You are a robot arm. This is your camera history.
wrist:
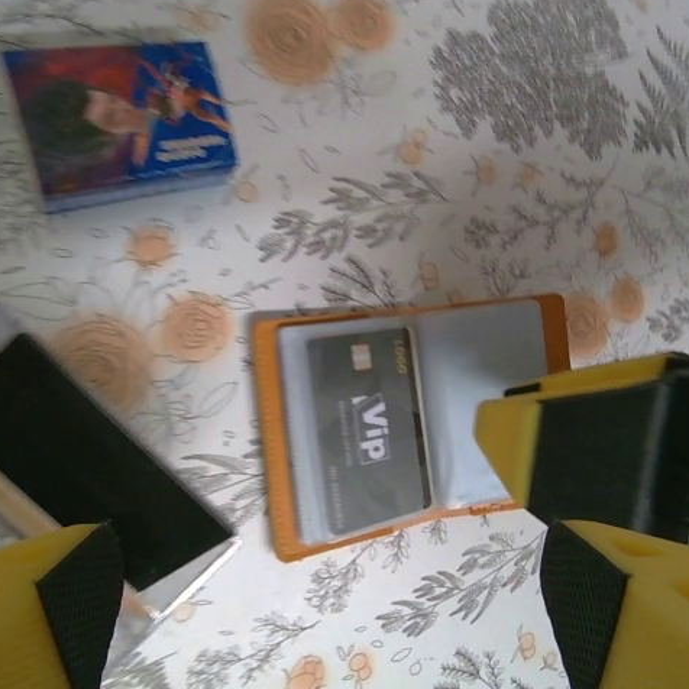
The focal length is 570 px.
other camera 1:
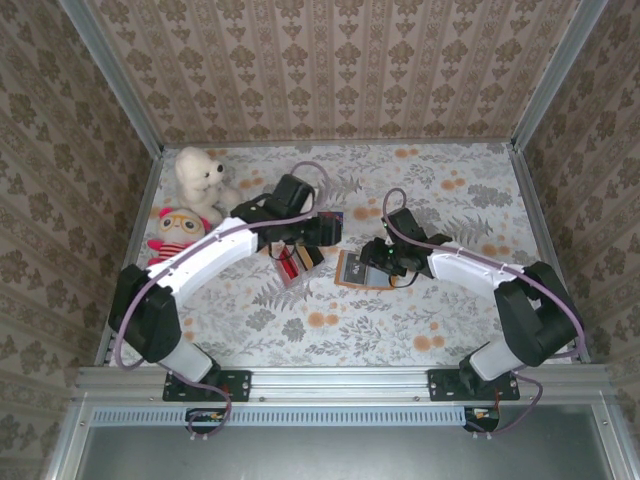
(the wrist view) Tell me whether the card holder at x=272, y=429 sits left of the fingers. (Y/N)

Y

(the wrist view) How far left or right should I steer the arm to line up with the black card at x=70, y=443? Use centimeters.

left: 7.4

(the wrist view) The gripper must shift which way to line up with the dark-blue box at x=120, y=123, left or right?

left

